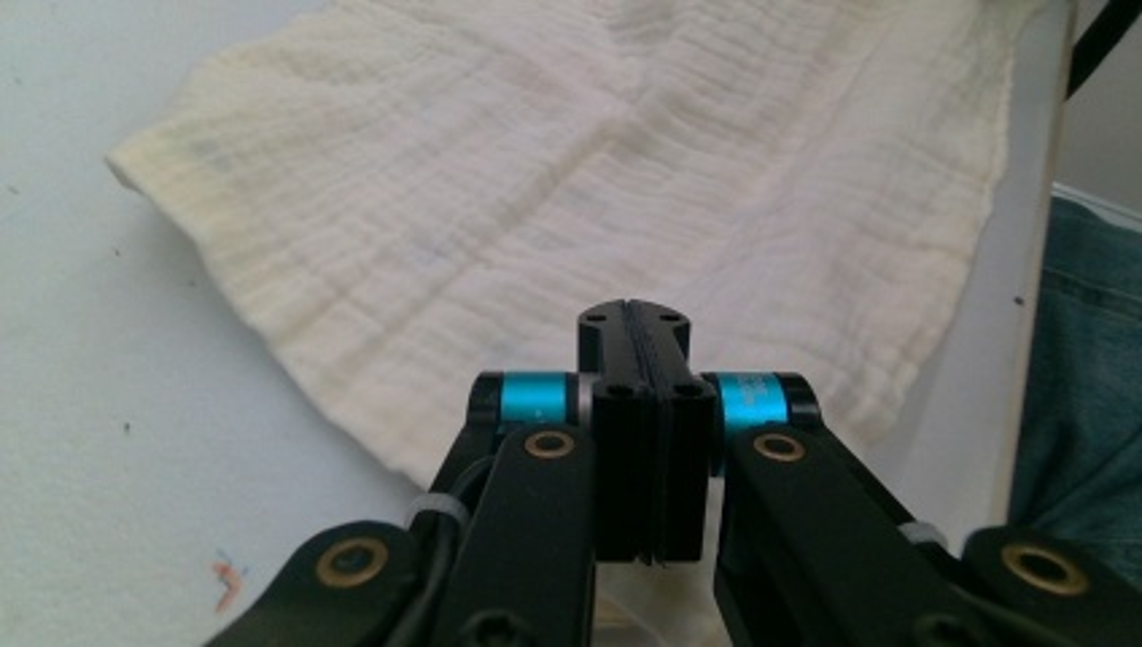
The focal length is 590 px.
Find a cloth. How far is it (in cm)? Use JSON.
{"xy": [445, 168], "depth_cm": 20.6}
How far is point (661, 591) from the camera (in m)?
0.103
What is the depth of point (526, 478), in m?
0.066
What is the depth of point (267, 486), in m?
0.143
